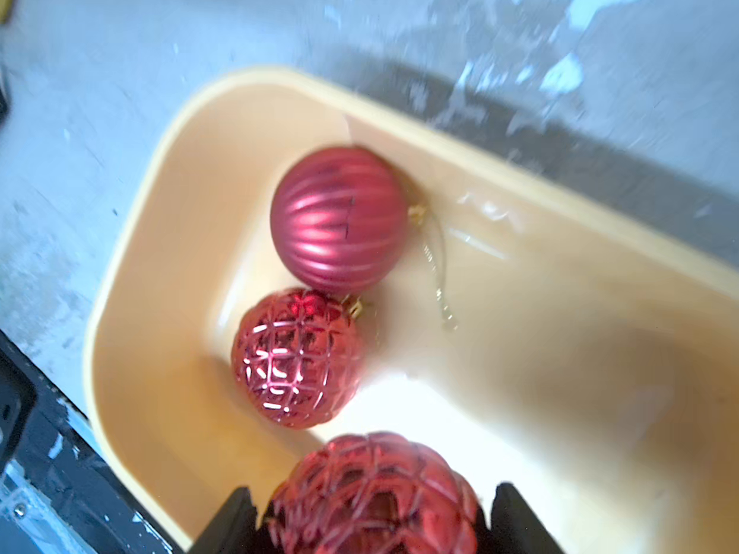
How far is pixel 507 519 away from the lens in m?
0.08

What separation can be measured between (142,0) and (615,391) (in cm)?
33.4

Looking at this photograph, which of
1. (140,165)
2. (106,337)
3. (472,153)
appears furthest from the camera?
(140,165)

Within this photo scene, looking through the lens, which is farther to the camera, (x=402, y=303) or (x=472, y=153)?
(x=402, y=303)

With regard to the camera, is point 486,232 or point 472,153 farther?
point 486,232

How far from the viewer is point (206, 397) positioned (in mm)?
208

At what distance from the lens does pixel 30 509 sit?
26.4 centimetres

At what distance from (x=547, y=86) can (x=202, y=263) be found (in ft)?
0.58

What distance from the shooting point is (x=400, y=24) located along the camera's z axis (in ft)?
0.65

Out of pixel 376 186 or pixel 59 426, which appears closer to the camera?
pixel 376 186

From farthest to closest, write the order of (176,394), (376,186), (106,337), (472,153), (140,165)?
(140,165)
(176,394)
(106,337)
(376,186)
(472,153)

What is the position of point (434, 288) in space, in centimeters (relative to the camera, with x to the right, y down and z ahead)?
(3.0, 0.5, 18.4)

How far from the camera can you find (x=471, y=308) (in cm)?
17.9

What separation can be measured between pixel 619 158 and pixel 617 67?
35 mm

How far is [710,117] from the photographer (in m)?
0.15

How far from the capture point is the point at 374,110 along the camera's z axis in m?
0.13

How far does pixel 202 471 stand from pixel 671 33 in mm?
259

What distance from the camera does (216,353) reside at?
223 millimetres

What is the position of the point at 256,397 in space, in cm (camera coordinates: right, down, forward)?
(-4.4, 4.3, 15.2)

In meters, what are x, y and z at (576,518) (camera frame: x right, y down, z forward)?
(0.084, 0.092, 0.162)

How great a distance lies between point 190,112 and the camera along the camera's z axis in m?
0.16

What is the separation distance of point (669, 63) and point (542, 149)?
54 millimetres

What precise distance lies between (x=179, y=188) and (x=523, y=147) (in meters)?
0.15
